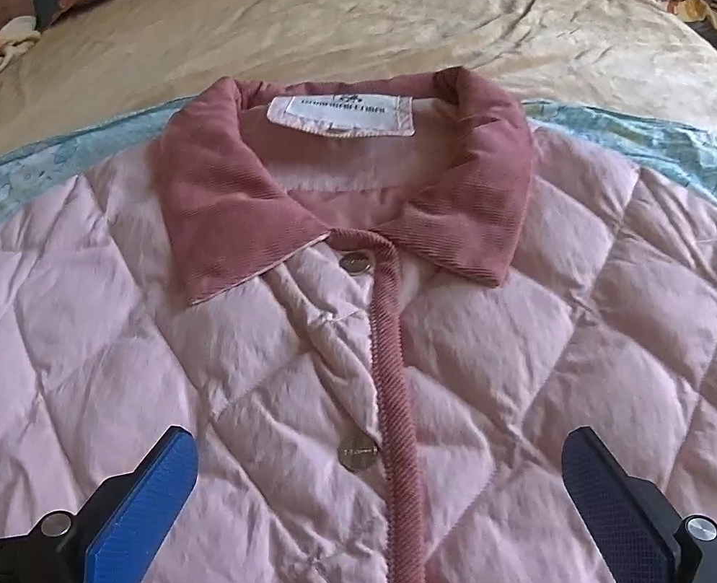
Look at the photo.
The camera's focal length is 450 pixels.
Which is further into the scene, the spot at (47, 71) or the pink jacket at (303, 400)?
the spot at (47, 71)
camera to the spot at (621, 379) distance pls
6.7 inches
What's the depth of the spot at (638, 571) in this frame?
2.4 inches
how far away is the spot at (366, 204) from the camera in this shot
9.4 inches
